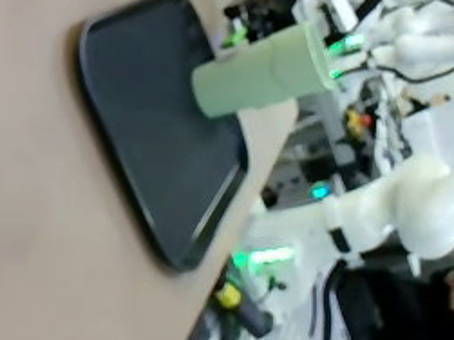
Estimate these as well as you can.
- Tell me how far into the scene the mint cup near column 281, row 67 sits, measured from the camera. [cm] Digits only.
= 76.5
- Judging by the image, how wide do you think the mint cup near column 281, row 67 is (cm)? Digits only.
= 7.6
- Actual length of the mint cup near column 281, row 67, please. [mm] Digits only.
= 166
